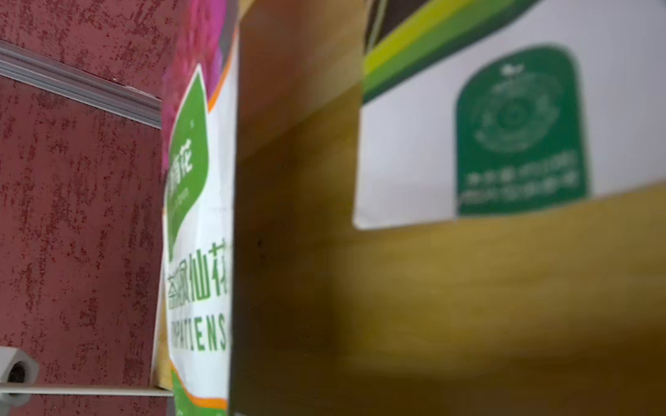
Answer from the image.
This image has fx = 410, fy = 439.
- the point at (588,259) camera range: 6.2 centimeters.
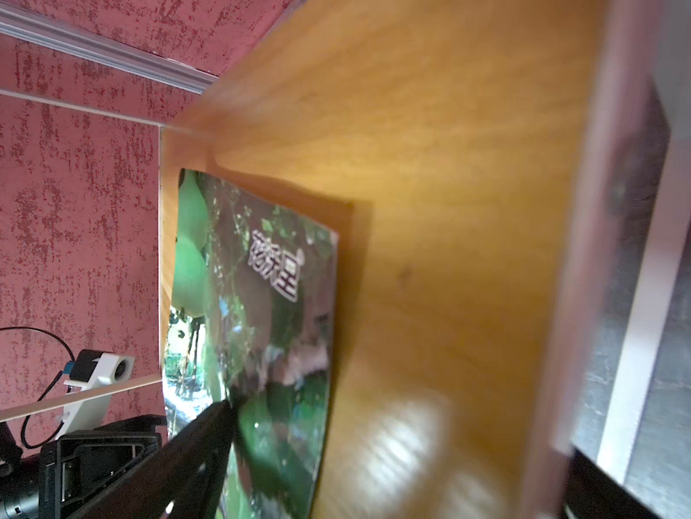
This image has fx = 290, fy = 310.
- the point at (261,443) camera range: 8.3 centimeters.
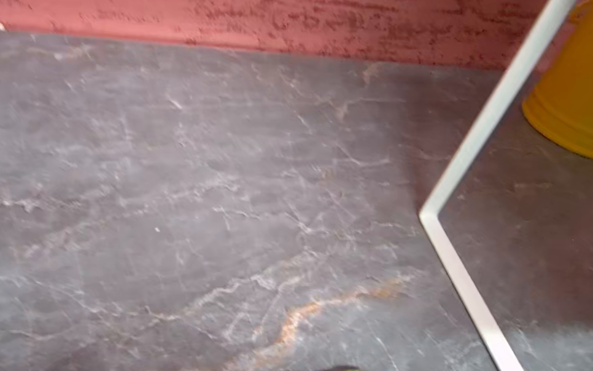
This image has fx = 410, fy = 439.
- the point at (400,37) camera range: 47.7 centimeters.
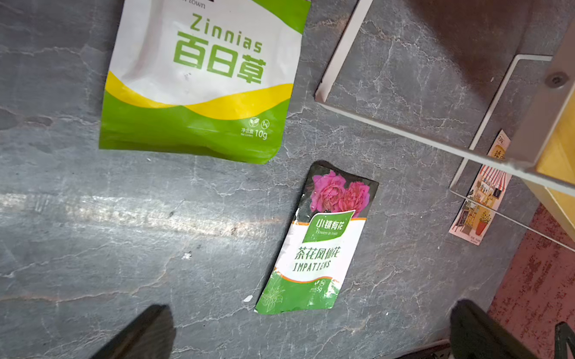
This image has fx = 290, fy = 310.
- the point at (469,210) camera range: 46.2 centimeters.
